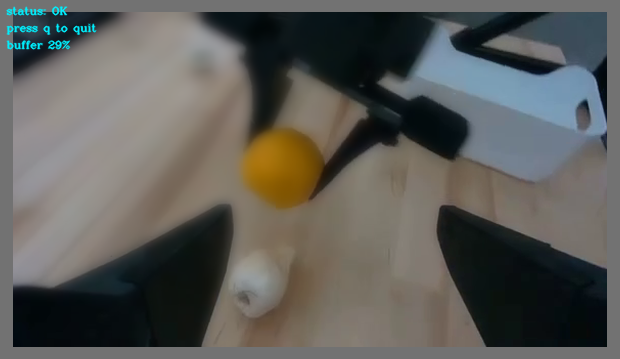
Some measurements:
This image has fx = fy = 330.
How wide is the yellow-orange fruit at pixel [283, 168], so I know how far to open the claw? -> 50 mm
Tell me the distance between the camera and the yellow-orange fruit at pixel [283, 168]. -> 200 mm
